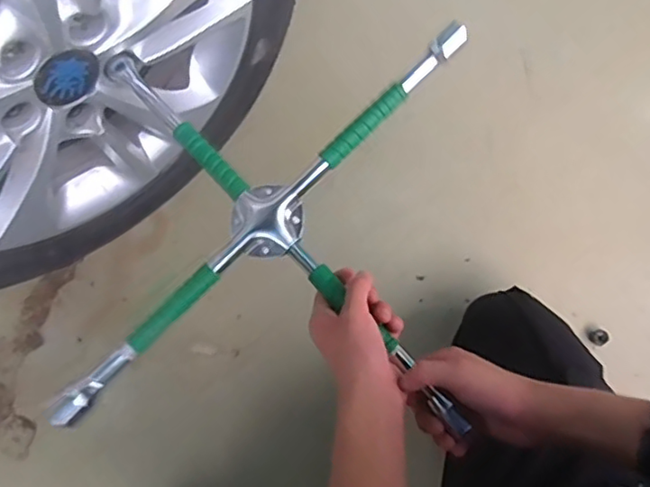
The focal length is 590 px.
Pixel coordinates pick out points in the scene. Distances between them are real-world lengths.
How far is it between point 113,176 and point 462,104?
521 millimetres

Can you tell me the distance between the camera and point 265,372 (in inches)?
34.54

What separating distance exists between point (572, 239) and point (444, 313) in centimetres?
22.3

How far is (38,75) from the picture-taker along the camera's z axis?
54.8 cm

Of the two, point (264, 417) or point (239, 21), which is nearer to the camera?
point (239, 21)

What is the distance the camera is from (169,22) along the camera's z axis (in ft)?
2.062

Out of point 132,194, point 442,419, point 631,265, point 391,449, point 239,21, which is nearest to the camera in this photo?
point 391,449

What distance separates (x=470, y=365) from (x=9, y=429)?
2.302ft

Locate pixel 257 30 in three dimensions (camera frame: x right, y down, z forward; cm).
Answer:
(-7.9, -25.0, 70.2)

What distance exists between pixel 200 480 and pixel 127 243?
358 mm

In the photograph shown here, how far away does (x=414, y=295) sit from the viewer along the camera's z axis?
0.870 m

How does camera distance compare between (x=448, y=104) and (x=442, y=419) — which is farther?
(x=448, y=104)

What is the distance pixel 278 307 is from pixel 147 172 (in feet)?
0.890

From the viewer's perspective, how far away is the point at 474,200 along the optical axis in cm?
90.1

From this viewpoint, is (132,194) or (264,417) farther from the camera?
(264,417)

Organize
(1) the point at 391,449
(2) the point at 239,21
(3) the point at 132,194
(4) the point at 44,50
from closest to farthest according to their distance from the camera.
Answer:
(1) the point at 391,449, (4) the point at 44,50, (2) the point at 239,21, (3) the point at 132,194

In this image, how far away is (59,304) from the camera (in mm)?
906

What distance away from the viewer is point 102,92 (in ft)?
2.024

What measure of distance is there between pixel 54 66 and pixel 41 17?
0.228 ft

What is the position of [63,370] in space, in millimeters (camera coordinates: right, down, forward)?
(-377, 183, 876)

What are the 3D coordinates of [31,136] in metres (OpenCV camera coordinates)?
(-0.286, -0.104, 0.593)

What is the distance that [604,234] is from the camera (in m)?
0.863

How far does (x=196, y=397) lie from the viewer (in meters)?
0.848
